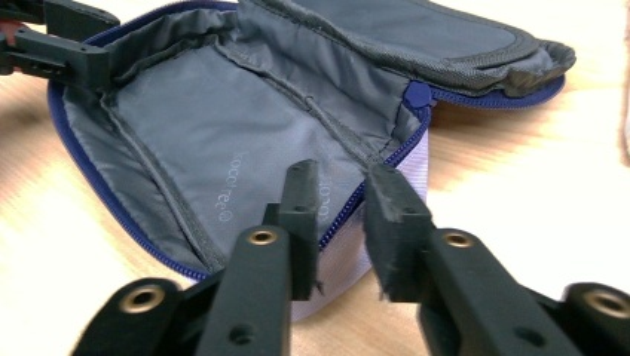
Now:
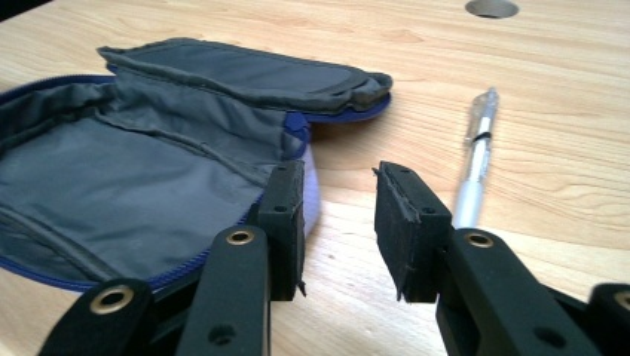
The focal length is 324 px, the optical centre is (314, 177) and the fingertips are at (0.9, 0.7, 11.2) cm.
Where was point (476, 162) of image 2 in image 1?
out of view
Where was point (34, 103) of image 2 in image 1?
[165, 26]
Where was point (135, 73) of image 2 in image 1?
[256, 3]
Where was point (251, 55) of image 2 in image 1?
out of view
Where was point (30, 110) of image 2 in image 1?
[161, 34]
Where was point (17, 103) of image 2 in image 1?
[151, 26]
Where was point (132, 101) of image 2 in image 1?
[249, 34]
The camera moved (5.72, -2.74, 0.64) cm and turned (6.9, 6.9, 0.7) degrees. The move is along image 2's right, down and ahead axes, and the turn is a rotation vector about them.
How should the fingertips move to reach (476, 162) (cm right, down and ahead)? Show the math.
In image 1: out of view, so can't triangulate
Depth ≈ 17.8 cm
Right of the camera = (x - centre x) × depth / focal length = (476 - 314) × 17.8 / 324 = 8.9 cm
Down from the camera = (y - centre y) × depth / focal length = (162 - 177) × 17.8 / 324 = -0.8 cm
Offset = (right, down, depth) - fingertips = (8.9, -0.8, 17.8) - (0.9, 0.7, 11.2) = (8.0, -1.5, 6.6) cm
Between the fingers? no
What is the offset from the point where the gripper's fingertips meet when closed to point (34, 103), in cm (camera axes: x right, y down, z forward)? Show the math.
In image 1: (165, 26)
Lens distortion: small
With the camera's turn undone = (165, 26) rotated by (-6.9, -6.9, -0.7) degrees = (122, 65)
Disparity in x = 122 - 34 = 88 px
Pixels from centre = 122 - 314 = -192 px
Depth = (focal length × move right - pixels from centre × move ahead) / disparity = (324 × 5.72 - (-192) × 0.64) / 88 = (1853.28 - (-122.88)) / 88 = 1976.16 / 88 = 22.5 cm
Right of the camera ≈ -19.6 cm
Down from the camera ≈ -5.2 cm
Offset = (right, down, depth) - fingertips = (-19.6, -5.2, 22.5) - (0.9, 0.7, 11.2) = (-20.5, -5.9, 11.3) cm
Between the fingers? no
